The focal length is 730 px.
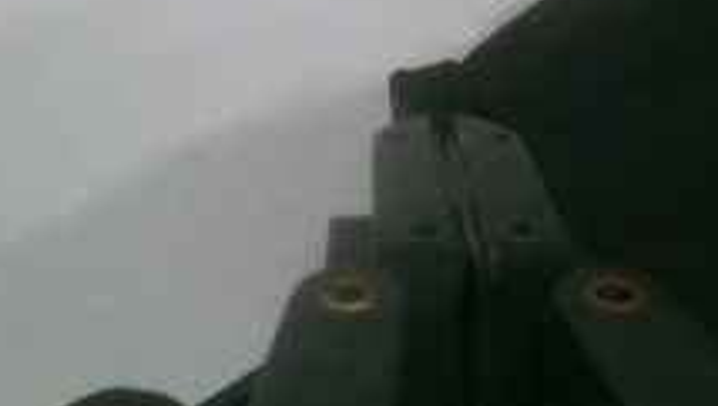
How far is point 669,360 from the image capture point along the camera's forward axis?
0.06 m

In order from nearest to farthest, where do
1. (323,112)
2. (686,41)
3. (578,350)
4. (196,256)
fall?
1. (578,350)
2. (196,256)
3. (323,112)
4. (686,41)

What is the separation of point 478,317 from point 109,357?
8.3cm

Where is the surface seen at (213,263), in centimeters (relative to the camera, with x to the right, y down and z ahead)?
(-3.0, 1.2, 15.4)

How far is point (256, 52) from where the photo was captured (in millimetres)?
187

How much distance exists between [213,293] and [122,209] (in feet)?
0.09

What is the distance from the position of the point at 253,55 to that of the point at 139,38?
0.03 metres

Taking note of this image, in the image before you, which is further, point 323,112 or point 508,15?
point 508,15

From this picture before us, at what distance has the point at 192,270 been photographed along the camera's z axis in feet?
0.50

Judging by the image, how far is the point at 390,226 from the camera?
0.278 ft

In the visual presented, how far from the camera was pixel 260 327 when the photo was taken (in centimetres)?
15.0

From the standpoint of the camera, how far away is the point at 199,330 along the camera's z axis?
146 millimetres

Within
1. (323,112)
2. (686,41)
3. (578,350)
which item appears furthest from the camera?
(686,41)

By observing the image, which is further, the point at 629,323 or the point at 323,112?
the point at 323,112

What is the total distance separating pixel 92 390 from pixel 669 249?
0.14m

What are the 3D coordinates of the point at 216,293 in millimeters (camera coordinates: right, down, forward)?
(-29, 18, 151)

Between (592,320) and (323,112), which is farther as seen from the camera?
(323,112)

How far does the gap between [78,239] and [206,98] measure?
4.7 centimetres

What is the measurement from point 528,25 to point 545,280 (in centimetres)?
15.6

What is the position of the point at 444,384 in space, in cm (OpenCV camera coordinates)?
(1.0, 2.0, 8.3)

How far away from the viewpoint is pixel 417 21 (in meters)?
0.21

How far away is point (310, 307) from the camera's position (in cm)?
7.2

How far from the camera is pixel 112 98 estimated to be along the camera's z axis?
0.548 feet
